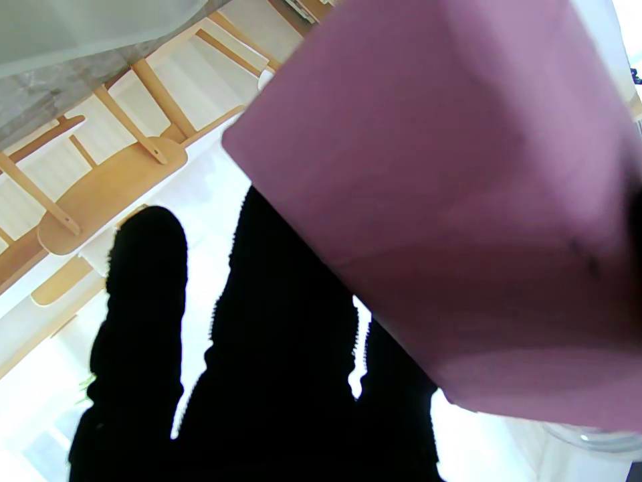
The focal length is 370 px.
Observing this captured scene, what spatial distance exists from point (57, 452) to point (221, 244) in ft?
0.867

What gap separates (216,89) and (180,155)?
0.320 feet

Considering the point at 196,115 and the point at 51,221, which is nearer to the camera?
the point at 51,221

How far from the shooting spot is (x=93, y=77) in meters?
0.370

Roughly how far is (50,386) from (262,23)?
0.490m

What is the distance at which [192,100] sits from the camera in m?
0.428

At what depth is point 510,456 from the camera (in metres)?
0.488

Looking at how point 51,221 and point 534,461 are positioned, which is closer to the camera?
point 51,221

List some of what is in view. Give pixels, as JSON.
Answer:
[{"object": "container", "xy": [449, 201]}]

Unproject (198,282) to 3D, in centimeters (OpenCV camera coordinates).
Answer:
(-13.5, 4.5, 39.4)

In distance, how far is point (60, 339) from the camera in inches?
14.01

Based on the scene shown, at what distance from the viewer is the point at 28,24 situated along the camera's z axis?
0.187m

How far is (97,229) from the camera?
0.375 m

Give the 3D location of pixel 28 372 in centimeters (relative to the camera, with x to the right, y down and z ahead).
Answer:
(-29.5, 13.3, 34.8)

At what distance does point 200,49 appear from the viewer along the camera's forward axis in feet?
1.457

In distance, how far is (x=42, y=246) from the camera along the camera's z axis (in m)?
0.361

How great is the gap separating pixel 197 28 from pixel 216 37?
24mm
